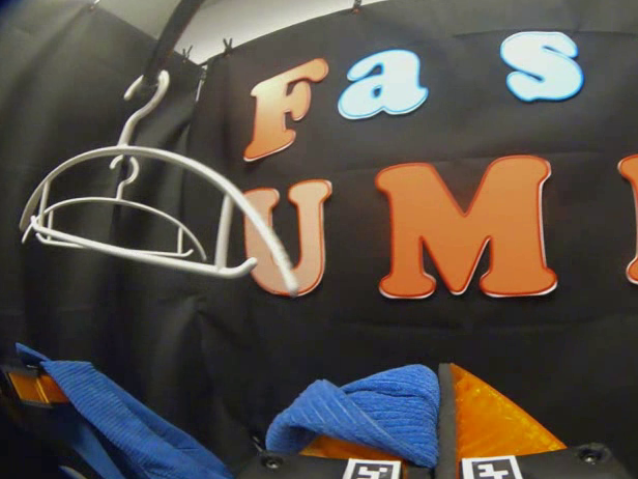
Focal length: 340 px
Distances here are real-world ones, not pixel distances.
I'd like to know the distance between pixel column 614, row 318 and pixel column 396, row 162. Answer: 65.0 centimetres.
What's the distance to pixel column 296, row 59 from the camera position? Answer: 97.3 centimetres.
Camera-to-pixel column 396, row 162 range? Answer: 74.9 centimetres.
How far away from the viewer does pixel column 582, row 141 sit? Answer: 51.1 centimetres.
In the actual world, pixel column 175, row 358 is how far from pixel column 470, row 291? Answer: 97.0 centimetres.
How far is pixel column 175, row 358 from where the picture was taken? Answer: 100.9 centimetres.
